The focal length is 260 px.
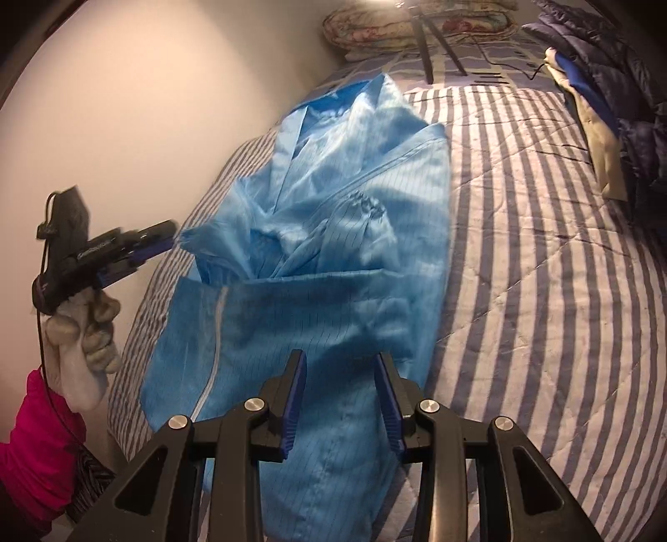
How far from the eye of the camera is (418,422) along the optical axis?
0.07 m

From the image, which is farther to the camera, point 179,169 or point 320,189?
point 179,169

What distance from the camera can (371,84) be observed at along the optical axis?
0.30 m

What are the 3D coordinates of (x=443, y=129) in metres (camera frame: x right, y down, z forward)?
(0.129, -0.187, 0.244)

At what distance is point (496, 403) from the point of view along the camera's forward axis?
11.9cm

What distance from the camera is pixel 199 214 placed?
457 millimetres

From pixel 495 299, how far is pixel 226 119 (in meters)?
0.71

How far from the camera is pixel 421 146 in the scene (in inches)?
9.16

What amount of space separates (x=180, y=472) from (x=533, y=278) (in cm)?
21.0

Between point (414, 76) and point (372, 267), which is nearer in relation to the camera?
point (372, 267)

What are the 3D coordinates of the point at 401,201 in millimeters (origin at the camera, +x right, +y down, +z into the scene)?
(56, -72, 203)

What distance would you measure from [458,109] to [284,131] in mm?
269

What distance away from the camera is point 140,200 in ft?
1.40

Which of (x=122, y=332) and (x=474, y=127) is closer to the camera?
(x=474, y=127)

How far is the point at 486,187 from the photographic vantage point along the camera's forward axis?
192 mm

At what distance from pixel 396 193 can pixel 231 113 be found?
60.6 centimetres

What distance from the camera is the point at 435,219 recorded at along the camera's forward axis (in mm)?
189

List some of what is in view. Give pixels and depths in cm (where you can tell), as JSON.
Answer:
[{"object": "gathered cuff", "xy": [196, 242]}, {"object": "blue coat", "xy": [333, 258], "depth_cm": 18.8}, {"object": "wall", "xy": [146, 103]}, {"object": "rolled floral blanket", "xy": [389, 28]}, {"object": "striped quilt", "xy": [542, 272], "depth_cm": 13.7}, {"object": "pink sleeve", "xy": [37, 433]}]
